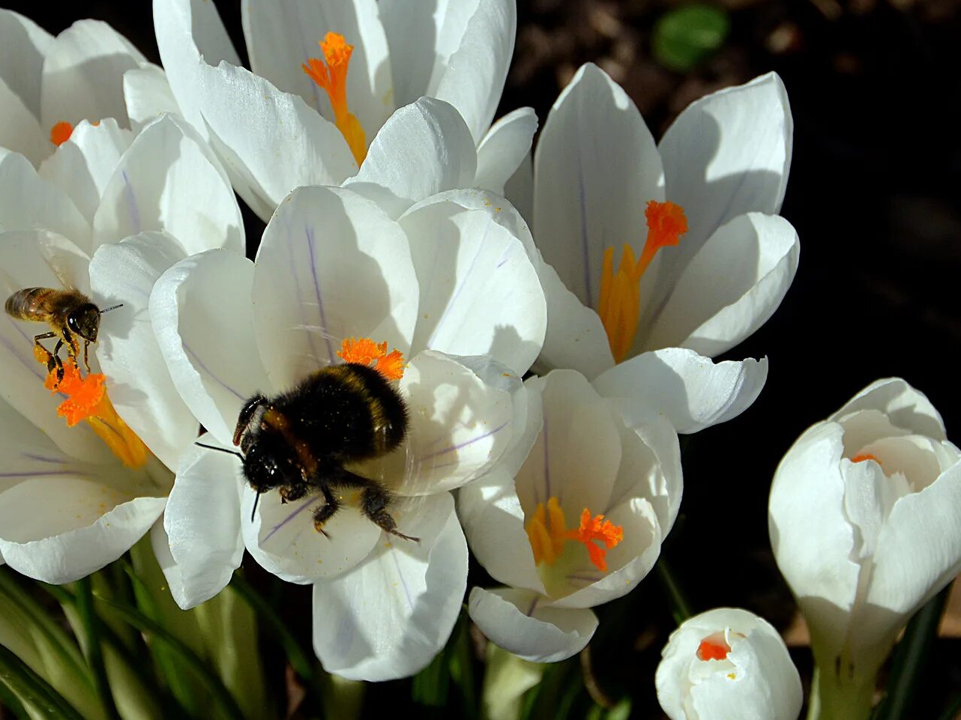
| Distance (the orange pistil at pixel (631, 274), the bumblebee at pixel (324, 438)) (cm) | 5.6 |
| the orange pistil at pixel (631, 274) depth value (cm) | 25.0 |
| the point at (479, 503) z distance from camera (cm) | 22.2 |
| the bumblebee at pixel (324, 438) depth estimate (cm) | 21.7 |
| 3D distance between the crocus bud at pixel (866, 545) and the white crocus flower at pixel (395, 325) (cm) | 6.1 |
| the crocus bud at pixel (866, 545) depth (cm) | 22.8 |
